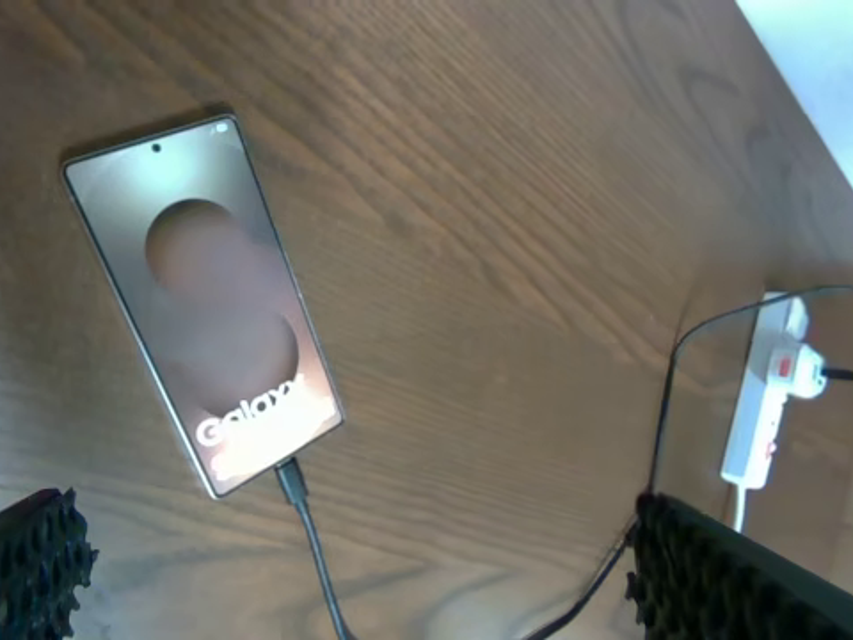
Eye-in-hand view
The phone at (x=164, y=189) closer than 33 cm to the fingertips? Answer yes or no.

Yes.

